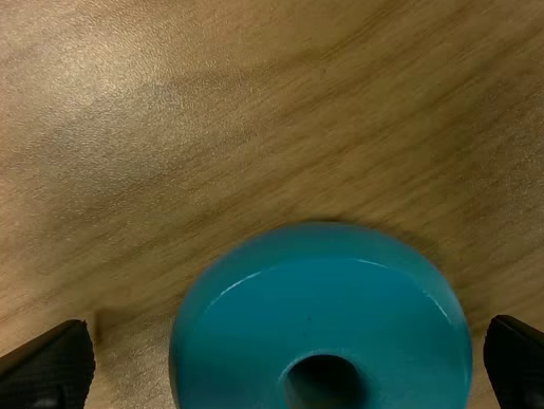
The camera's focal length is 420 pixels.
### Is the spot at [261, 53] less than 5cm away from where the picture was taken?
A. No B. Yes
A

### What's the as-the-crow-flies distance from the spot at [261, 53] to the spot at [475, 157]?
A. 9cm B. 5cm
B

### Please report the distance between the lens and the spot at [116, 183].
A. 5cm B. 9cm C. 17cm D. 33cm
B

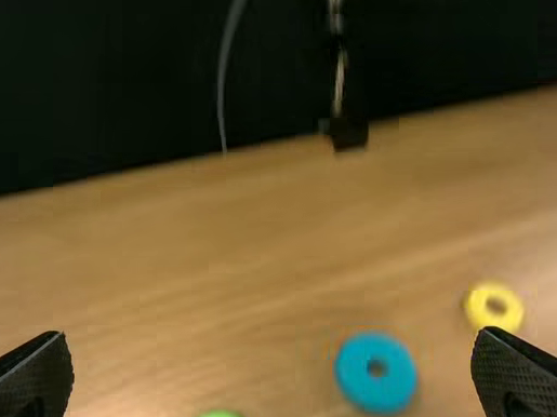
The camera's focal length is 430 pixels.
### Is the spot at [130, 187] less than 30cm away from where the picture was taken?
A. No B. Yes
A

### What's the as-the-crow-flies distance from the spot at [409, 188] to the spot at [289, 188]?
A. 10cm B. 14cm
B

### Please report the distance between the lens and the spot at [339, 175].
A. 29cm B. 53cm C. 97cm
B

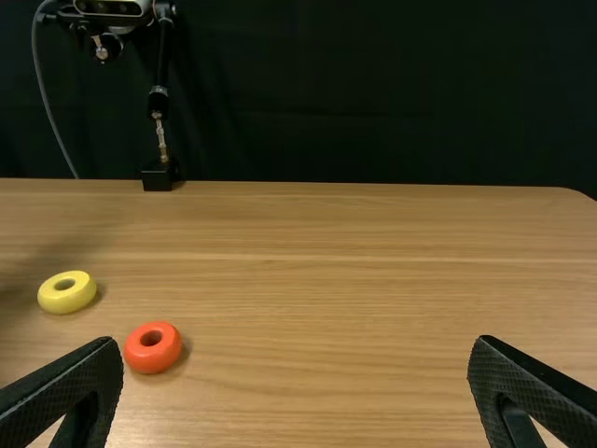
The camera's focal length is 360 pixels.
### Is the spot at [390, 57] less than 150cm away from where the picture was taken?
A. Yes B. No
A

### What's the as-the-crow-flies distance from the spot at [135, 203] to the spot at [229, 206]?
A. 9cm B. 22cm C. 14cm
C

### Please report the distance between the lens and the spot at [106, 403].
A. 18cm B. 9cm
B

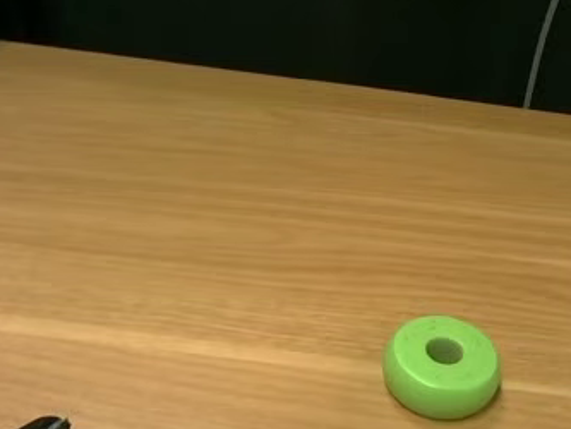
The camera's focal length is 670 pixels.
### Is the spot at [102, 71] less than 100cm away from where the picture was taken?
A. No B. Yes
B

### What's the as-the-crow-flies distance from the spot at [306, 208] to the spot at [465, 95]?
A. 35cm B. 130cm C. 19cm D. 68cm
A

### Please report the distance between the lens and the spot at [256, 390].
A. 30cm B. 15cm C. 8cm D. 4cm
A

